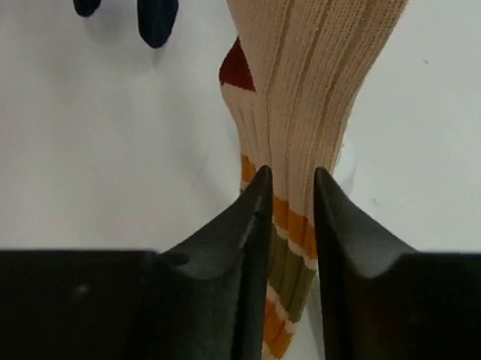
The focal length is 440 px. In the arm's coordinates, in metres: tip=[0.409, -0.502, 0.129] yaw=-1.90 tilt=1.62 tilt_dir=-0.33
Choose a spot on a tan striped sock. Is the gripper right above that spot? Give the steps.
Tan striped sock: pixel (323, 7)
Where the gripper would land: (291, 183)
Gap right in the image ≈ 0.002 m
Gap up in the image ≈ 0.006 m
Image right, in the arm's axes = (cos(yaw), sin(yaw)) = (cos(-1.90), sin(-1.90)) = (-0.323, -0.946)
Image up, in the arm's axes = (-sin(yaw), cos(yaw)) = (0.946, -0.323)
Move = gap right * image right + gap up * image up = 0.002 * (-0.323, -0.946) + 0.006 * (0.946, -0.323) = (0.005, -0.004) m
Target = tip + move = (0.409, -0.502) + (0.005, -0.004) = (0.414, -0.506) m
Length of the move = sqrt(0.005^2 + (-0.004)^2) = 0.006 m
Lined up (within 0.02 m)? 0.006 < 0.02, so yes
